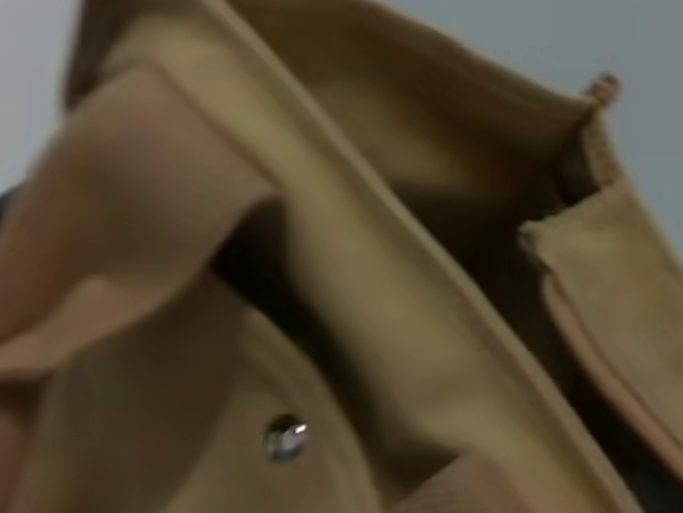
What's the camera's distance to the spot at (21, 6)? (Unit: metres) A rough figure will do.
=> 0.73 metres
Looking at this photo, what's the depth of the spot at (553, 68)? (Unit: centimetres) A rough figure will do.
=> 65 centimetres
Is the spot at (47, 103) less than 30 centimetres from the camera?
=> no
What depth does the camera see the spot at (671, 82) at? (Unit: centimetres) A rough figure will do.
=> 57 centimetres
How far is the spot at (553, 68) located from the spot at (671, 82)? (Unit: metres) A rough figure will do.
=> 0.10 metres
